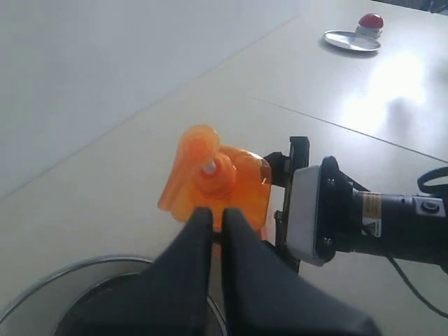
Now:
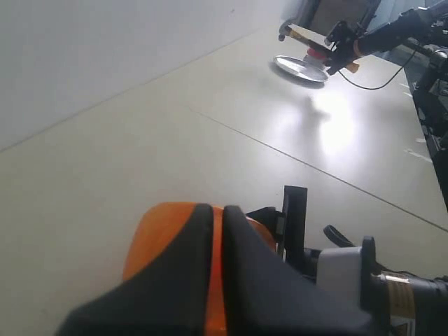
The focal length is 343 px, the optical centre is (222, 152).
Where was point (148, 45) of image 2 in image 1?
[202, 43]
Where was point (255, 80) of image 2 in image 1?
[304, 58]
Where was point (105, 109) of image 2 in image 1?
[172, 101]
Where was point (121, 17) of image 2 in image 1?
[177, 24]
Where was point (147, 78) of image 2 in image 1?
[204, 71]
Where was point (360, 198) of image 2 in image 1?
[405, 154]
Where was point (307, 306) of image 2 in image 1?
on the gripper
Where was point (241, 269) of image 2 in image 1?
on the gripper
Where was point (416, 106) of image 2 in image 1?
out of view
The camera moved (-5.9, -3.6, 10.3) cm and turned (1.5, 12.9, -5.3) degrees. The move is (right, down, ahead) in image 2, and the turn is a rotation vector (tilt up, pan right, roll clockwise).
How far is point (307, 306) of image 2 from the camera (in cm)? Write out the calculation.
Match in image 1: it moves with the camera, so can't triangulate
Depth ≈ 5.7 cm
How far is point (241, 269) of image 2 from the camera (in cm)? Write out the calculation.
Match in image 1: it moves with the camera, so can't triangulate
Depth ≈ 7.4 cm
